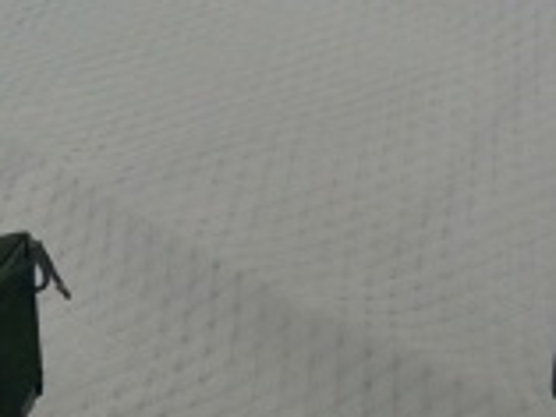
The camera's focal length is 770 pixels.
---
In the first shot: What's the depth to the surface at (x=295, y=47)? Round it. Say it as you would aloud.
Twenty-seven centimetres.
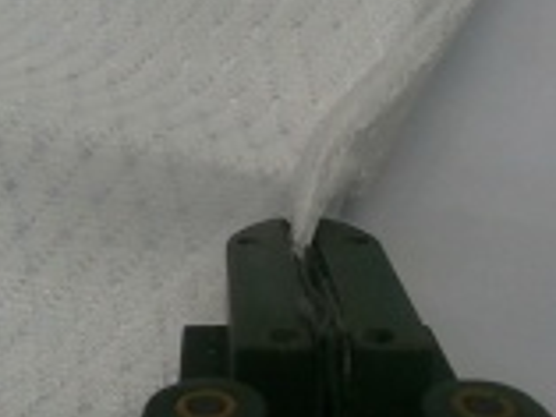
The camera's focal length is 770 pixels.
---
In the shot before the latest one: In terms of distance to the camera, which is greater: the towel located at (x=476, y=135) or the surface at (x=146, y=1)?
The surface at (x=146, y=1).
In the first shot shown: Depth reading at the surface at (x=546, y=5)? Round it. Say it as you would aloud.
Twenty-eight centimetres.
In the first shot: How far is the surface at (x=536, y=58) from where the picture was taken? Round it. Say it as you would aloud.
Twenty-six centimetres.
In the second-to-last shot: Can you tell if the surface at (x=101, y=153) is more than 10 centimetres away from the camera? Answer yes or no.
Yes.
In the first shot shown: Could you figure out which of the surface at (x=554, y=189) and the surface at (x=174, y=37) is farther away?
The surface at (x=174, y=37).
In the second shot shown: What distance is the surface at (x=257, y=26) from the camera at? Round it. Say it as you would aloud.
Fourteen centimetres.
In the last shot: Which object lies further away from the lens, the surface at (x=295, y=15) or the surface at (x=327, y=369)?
The surface at (x=295, y=15).
